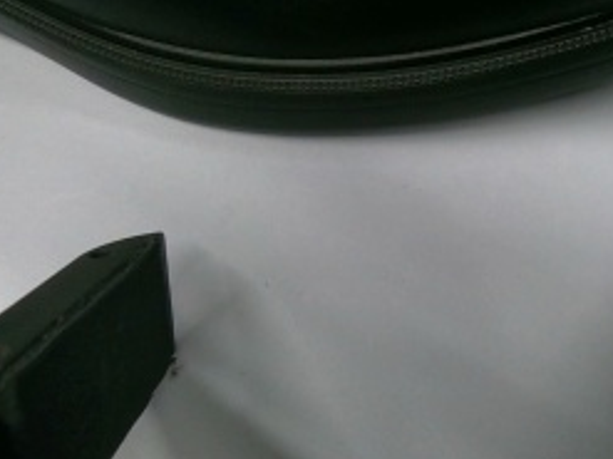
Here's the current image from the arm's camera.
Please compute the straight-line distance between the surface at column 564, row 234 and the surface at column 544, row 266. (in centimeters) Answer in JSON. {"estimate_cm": 0.9}
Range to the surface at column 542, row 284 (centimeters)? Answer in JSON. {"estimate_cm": 10.1}
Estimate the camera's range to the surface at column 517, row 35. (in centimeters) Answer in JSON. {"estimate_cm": 9.6}
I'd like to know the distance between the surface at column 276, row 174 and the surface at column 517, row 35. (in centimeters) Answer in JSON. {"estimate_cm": 5.6}
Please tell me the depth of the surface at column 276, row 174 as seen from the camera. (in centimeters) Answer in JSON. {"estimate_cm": 11.8}
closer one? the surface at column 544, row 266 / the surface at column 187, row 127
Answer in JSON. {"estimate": "surface at column 544, row 266"}
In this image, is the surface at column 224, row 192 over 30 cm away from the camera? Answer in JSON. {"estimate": false}
